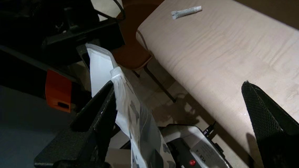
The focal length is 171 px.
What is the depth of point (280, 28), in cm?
31.5
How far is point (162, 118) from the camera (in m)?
1.203
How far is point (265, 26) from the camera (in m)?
0.328
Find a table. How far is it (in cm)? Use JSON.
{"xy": [236, 60], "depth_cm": 32.8}
